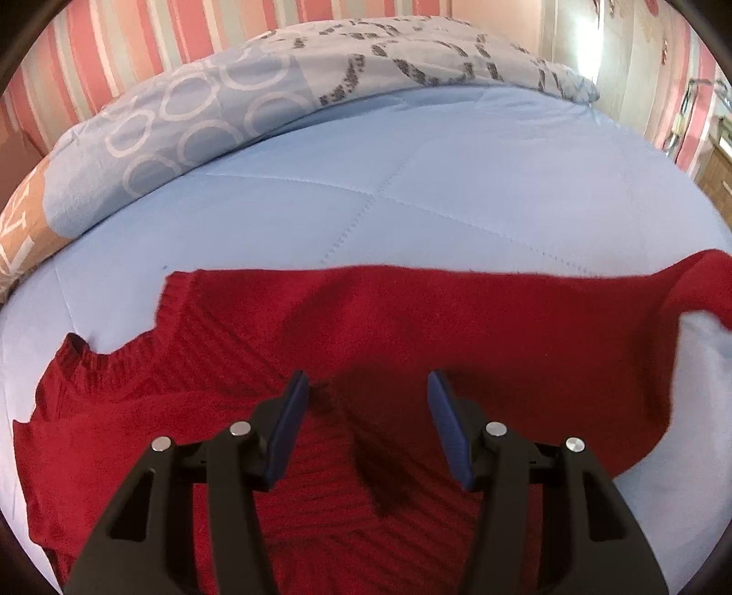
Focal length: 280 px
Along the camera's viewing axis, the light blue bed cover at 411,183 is 22.3 centimeters out.
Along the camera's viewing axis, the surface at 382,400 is 12.2 centimeters out.
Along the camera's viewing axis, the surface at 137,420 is 10.8 centimeters out.
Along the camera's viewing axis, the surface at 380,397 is 12.3 centimeters out.
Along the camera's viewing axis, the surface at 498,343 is 13.3 centimeters out.
